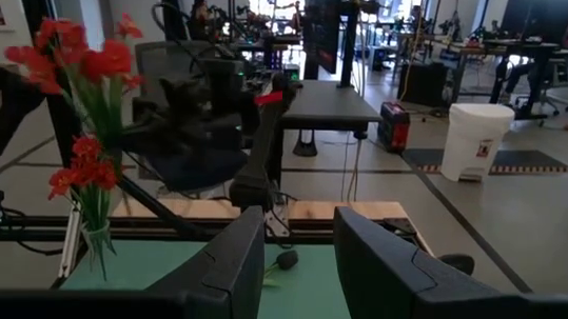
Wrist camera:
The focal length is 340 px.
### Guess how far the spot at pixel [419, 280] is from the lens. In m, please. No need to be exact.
roughly 0.06 m

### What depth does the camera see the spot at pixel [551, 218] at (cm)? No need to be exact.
roughly 250 cm

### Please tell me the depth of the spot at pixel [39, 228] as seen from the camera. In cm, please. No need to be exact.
roughly 77 cm

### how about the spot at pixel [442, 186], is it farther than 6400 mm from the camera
no

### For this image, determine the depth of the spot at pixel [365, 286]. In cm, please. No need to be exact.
roughly 8 cm

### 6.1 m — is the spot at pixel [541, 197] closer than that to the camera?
yes

